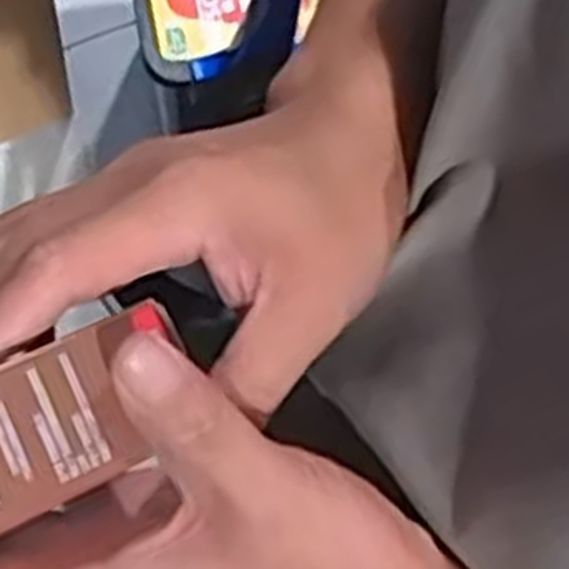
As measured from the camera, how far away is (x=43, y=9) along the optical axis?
1331mm

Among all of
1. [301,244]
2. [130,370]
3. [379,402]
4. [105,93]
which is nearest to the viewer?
[130,370]

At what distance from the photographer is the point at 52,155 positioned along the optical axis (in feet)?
5.35

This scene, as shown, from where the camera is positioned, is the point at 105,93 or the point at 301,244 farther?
the point at 105,93

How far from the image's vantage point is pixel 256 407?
34.6 centimetres

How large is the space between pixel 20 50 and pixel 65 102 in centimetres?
18.0

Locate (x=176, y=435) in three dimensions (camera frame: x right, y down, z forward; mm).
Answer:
(-26, 36, 303)

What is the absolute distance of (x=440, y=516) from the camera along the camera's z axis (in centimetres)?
36.3

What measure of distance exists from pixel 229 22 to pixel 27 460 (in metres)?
0.72

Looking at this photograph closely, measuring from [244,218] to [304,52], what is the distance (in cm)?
9.7

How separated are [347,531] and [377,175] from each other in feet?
0.35

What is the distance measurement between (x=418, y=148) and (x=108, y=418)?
0.14 m

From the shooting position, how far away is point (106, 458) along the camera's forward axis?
30.9cm

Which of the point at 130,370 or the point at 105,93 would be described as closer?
the point at 130,370

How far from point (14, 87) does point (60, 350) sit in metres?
1.23

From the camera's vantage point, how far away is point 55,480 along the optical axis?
0.992 ft

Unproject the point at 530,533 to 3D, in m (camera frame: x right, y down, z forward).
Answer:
(0.063, 0.063, 0.329)

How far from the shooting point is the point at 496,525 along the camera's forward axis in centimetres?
34.3

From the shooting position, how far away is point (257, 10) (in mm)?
848

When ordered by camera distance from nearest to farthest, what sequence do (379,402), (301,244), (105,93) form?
(301,244), (379,402), (105,93)

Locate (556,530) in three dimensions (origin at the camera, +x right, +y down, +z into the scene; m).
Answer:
(0.067, 0.060, 0.318)

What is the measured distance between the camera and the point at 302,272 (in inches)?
13.72

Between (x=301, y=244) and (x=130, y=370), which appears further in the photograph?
(x=301, y=244)
